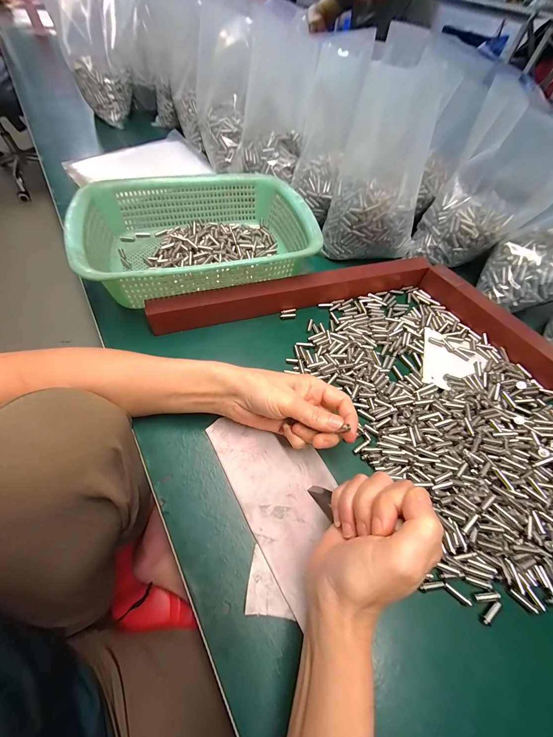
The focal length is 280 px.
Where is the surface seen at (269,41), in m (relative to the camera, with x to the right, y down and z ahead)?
(-0.011, -0.495, 0.420)

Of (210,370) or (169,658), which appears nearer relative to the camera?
(210,370)

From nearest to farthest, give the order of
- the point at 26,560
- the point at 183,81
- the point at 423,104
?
the point at 26,560
the point at 423,104
the point at 183,81

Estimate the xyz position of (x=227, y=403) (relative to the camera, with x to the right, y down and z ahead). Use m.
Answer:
(-0.044, 0.032, 0.253)

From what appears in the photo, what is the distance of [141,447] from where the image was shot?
270mm

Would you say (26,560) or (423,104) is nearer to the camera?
(26,560)

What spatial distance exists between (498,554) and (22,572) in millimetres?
369

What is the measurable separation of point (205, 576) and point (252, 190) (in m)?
0.511

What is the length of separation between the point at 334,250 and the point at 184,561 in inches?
17.31

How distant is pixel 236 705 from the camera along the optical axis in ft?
0.609

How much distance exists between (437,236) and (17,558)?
0.590 m

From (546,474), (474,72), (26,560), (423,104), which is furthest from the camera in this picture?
(474,72)

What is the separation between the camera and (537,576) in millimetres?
232

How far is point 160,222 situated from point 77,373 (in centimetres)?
31.0

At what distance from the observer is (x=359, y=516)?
0.622 feet

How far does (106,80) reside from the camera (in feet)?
2.066

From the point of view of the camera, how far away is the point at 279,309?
1.254 feet

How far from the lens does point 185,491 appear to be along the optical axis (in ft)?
0.834

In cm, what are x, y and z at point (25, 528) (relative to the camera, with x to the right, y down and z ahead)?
(-16.2, 10.3, 17.9)

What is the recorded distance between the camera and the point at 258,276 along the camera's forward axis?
35.5cm

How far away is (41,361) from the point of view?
0.828 ft

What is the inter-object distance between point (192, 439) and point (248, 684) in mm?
184
